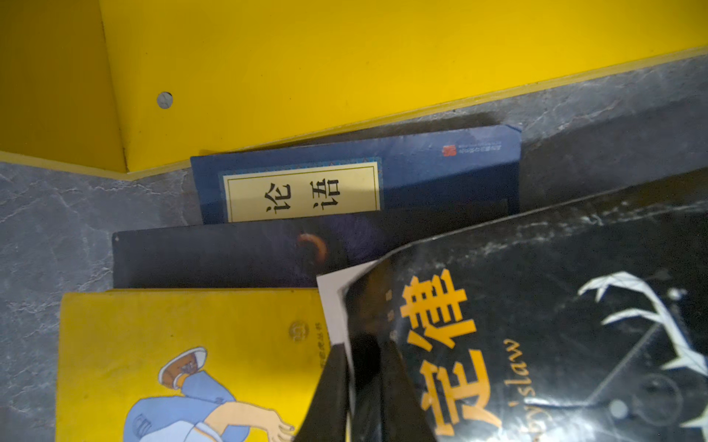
If the yellow book at pixel (190, 365) and the navy book at pixel (451, 168) swapped places, on which side of the navy book at pixel (451, 168) would the yellow book at pixel (190, 365) then be in the image, left or right?

right

If the aim is to nudge the navy book at pixel (451, 168) so it ends up nearer the yellow book at pixel (190, 365), should the gripper contact the navy book at pixel (451, 168) on its right or left side from the camera's perspective?

right

